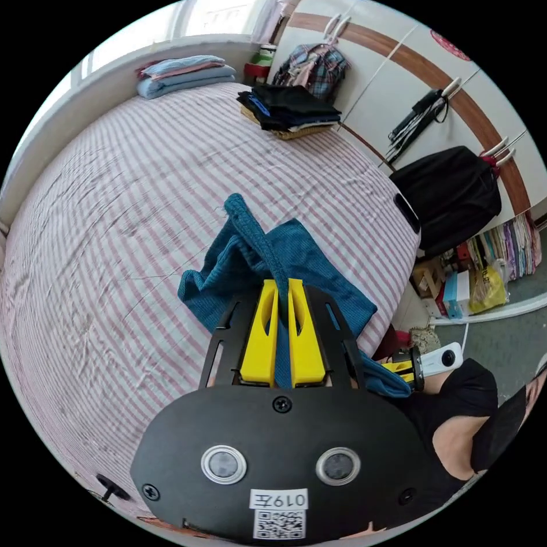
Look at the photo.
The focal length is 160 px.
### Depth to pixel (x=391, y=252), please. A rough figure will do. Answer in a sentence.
The distance from the camera to pixel (x=391, y=252) is 484 millimetres.

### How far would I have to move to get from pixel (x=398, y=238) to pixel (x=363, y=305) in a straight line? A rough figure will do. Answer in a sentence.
The distance separating pixel (x=398, y=238) and pixel (x=363, y=305) is roughly 375 millimetres.

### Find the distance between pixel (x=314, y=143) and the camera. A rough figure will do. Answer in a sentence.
Pixel (x=314, y=143) appears at a camera distance of 558 millimetres.

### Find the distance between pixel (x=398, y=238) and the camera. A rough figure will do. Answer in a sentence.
Pixel (x=398, y=238) has a depth from the camera of 516 millimetres.

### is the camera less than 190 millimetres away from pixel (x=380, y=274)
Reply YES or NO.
NO.

